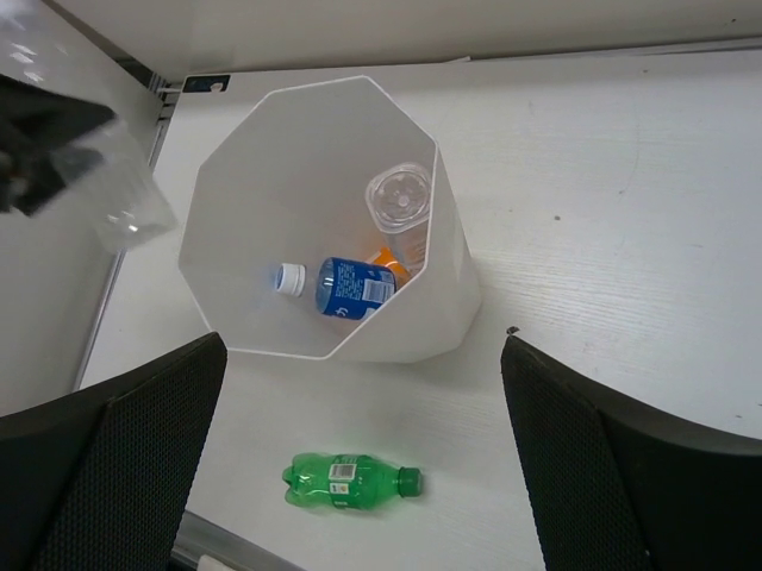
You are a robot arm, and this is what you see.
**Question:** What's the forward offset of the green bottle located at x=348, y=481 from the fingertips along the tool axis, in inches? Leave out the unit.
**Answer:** 3.1

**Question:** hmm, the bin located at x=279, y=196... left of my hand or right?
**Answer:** left

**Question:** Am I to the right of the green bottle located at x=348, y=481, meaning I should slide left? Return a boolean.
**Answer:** True

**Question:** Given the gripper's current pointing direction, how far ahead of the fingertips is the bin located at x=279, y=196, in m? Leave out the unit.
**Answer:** 0.265

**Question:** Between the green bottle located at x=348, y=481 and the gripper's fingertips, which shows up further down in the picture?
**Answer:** The green bottle located at x=348, y=481

